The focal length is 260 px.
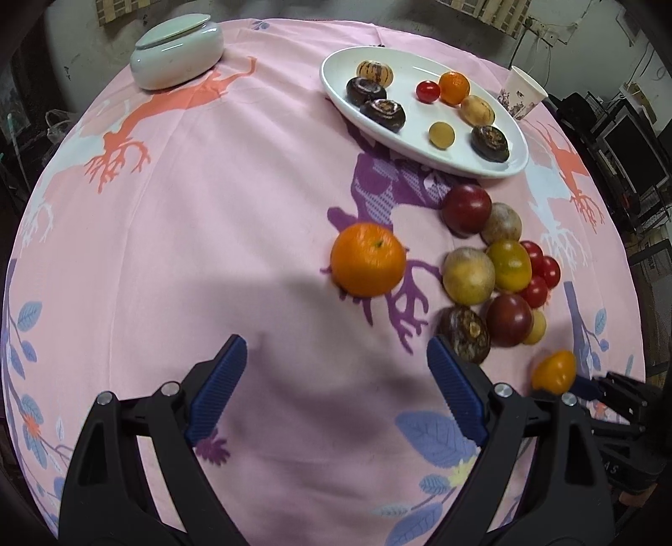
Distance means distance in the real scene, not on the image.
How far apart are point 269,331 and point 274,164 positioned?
0.421 feet

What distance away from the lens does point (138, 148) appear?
18.1 centimetres

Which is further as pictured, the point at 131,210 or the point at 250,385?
the point at 131,210

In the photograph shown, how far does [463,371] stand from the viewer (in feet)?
0.27

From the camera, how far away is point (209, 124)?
0.20 meters

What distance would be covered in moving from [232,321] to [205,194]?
0.326 feet

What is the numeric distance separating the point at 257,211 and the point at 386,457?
7.33 inches

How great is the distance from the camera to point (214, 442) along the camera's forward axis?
0.11 m

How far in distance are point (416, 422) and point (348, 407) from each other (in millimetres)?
46

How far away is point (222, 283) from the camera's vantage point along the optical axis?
0.501 feet

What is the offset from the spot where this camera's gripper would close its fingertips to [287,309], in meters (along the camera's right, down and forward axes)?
(-0.029, -0.009, 0.023)

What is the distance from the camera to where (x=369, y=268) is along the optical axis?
0.460ft

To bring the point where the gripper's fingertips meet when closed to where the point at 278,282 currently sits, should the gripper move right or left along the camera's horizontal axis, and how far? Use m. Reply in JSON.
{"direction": "left", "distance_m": 0.036}

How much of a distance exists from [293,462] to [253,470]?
0.082 ft

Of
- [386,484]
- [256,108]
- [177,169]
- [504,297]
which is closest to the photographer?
[386,484]

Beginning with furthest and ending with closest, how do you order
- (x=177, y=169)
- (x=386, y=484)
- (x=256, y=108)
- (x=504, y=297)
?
(x=256, y=108) → (x=177, y=169) → (x=504, y=297) → (x=386, y=484)

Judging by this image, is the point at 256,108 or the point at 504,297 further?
the point at 256,108

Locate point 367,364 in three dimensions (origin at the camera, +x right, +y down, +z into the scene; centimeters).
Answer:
(1.9, 5.9, 14.9)

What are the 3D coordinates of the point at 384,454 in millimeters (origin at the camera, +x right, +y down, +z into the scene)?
(30, 116, 127)

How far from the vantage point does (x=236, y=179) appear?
0.18 metres

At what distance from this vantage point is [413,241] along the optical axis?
0.18 meters

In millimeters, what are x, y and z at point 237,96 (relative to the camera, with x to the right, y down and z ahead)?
(-107, -184, 219)

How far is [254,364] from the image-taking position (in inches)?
5.45

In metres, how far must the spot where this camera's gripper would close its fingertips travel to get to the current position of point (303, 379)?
0.04

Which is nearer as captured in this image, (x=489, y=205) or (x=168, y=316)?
(x=168, y=316)

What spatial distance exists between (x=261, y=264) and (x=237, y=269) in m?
0.02

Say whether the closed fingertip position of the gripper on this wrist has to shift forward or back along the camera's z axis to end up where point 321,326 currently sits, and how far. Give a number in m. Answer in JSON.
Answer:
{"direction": "forward", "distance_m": 0.023}
